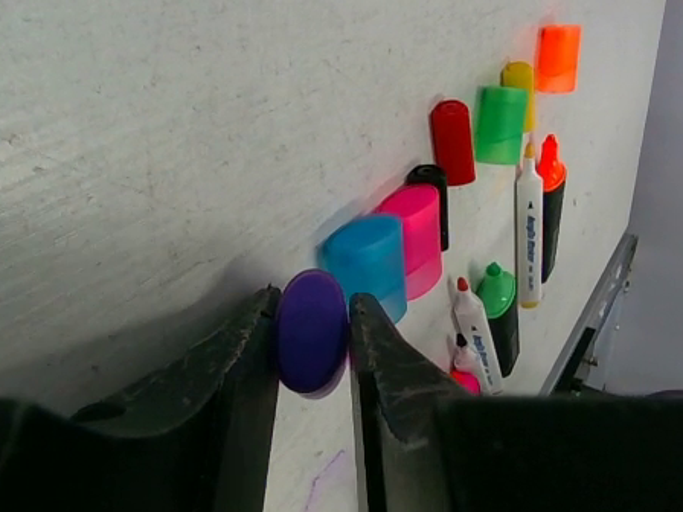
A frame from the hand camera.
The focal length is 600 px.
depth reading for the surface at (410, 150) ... 20 centimetres
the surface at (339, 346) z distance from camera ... 14 centimetres
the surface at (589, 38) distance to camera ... 36 centimetres
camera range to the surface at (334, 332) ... 14 centimetres
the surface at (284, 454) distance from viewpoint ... 18 centimetres
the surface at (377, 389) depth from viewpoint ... 9 centimetres
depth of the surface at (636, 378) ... 86 centimetres
